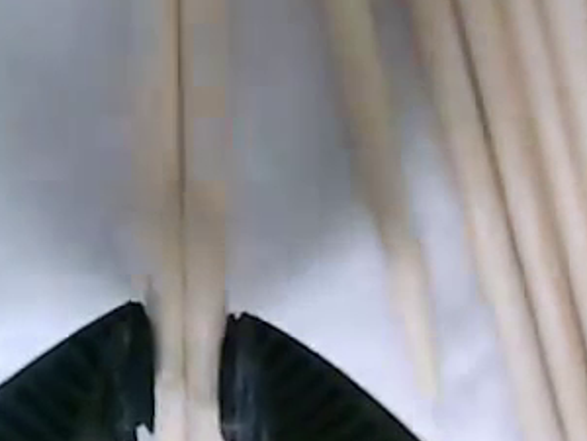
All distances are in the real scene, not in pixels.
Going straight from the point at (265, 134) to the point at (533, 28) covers forty-three millimetres.
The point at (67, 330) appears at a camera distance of one hundred forty-two millimetres.
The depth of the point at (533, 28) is one hundred thirty-four millimetres.
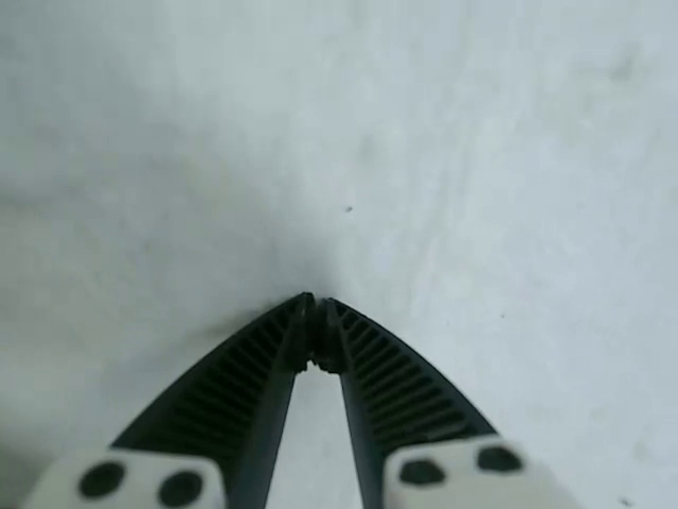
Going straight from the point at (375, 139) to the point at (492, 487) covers ninety-three millimetres.
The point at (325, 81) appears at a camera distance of one hundred twenty-seven millimetres.
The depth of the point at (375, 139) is one hundred thirty-five millimetres.
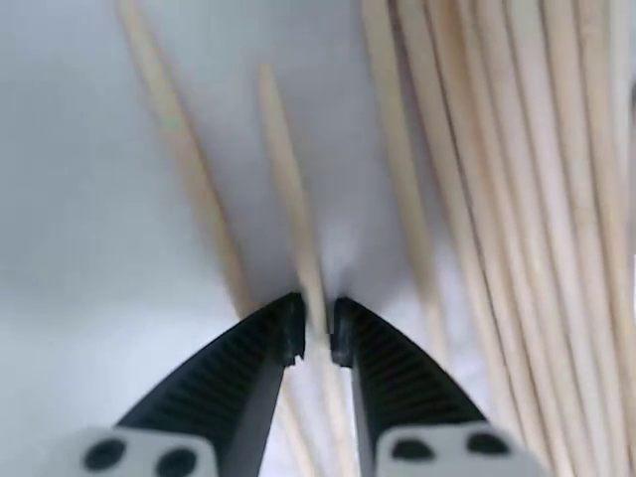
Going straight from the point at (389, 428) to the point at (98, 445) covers fifty-one millimetres.
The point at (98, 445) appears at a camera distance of seventy-six millimetres.
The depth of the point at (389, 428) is eighty-four millimetres.
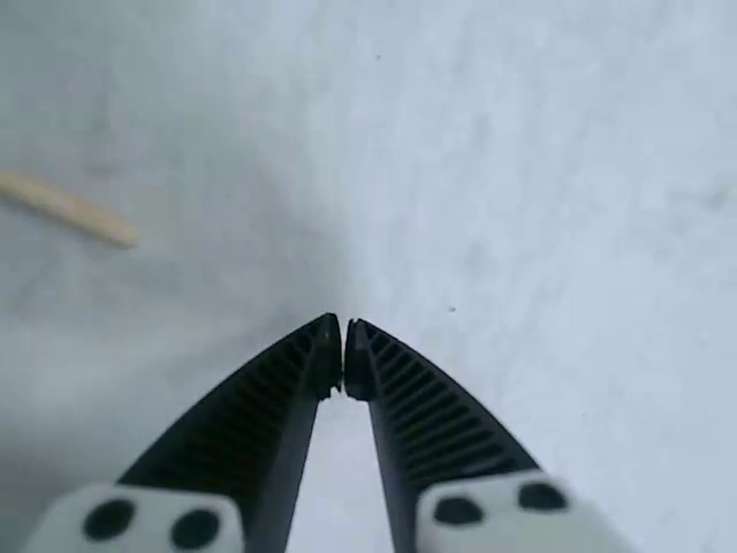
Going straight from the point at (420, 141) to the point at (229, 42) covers fifty-three millimetres.
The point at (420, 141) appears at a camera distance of one hundred thirty-eight millimetres.
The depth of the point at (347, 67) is one hundred thirty-one millimetres.
